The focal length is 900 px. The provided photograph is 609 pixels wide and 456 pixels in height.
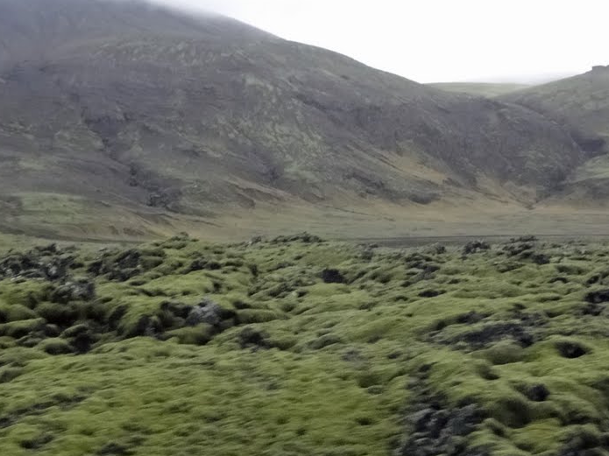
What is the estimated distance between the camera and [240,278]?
51.4 m

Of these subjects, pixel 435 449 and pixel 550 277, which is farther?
pixel 550 277

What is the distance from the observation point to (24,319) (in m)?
37.3

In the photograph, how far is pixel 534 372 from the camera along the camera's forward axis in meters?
26.2

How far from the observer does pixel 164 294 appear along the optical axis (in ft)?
141

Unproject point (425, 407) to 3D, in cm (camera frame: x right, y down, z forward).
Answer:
(331, 491, 2442)

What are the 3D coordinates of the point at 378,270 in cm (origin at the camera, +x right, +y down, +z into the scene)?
(415, 237, 5045)

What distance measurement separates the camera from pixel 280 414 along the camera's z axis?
24914mm

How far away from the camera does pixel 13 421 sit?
2555cm

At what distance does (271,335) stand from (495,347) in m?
9.61

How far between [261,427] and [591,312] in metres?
15.7

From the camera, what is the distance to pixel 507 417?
22.9 m

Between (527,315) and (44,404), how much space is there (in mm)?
17547

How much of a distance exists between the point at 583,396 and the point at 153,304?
19.8 m

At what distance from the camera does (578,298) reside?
36166 mm

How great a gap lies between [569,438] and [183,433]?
10.0 m

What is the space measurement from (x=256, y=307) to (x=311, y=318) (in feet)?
11.3

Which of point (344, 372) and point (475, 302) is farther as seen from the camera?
point (475, 302)

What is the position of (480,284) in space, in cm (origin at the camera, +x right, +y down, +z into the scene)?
(838, 271, 4253)

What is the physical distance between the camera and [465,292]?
40.6 meters

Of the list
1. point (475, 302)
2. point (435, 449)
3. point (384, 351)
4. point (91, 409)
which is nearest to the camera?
point (435, 449)

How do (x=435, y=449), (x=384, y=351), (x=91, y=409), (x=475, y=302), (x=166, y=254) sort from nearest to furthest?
(x=435, y=449)
(x=91, y=409)
(x=384, y=351)
(x=475, y=302)
(x=166, y=254)

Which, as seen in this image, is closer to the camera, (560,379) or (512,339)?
(560,379)
